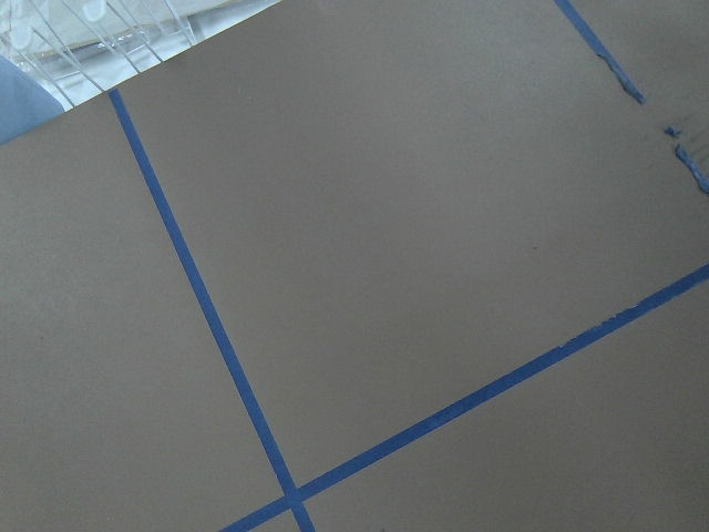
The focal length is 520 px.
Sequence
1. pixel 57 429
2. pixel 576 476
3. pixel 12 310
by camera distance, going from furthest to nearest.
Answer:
pixel 12 310 > pixel 57 429 > pixel 576 476

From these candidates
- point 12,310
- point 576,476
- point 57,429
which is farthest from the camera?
point 12,310

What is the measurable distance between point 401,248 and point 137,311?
22.7 centimetres

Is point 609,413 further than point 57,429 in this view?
No

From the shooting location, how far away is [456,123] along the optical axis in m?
0.448

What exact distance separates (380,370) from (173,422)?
170 millimetres

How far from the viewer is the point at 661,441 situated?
377mm

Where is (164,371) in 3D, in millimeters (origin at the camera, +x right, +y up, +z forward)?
(-155, -84, 420)

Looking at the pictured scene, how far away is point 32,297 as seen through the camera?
44.4 cm

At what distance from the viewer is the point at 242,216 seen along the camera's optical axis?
0.445m

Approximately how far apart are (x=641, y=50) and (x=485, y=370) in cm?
31.3

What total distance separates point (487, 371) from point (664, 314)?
0.143 m

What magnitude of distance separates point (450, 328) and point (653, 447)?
6.63 inches

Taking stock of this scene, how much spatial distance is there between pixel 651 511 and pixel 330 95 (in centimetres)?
41.6

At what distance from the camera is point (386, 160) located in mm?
445

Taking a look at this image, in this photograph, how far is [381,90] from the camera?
0.461 metres

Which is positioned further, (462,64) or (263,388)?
(462,64)

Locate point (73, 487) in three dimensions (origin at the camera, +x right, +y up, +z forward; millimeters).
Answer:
(-222, -172, 405)

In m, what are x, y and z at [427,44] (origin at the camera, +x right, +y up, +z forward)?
(0.065, 0.203, 0.467)

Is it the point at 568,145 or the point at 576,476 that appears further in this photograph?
the point at 568,145

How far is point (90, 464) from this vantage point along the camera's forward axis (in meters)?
0.407

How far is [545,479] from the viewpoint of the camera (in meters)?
0.378

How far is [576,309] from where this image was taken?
0.403 metres
